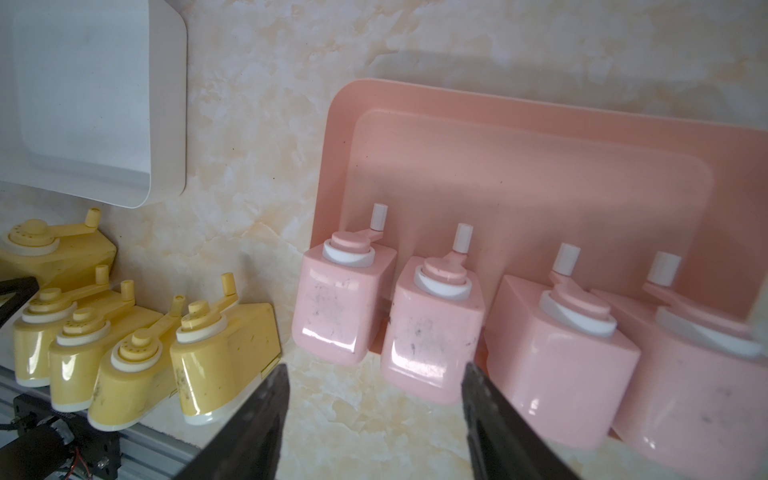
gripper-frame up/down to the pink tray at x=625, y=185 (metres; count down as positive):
-0.030
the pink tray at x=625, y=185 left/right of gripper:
right
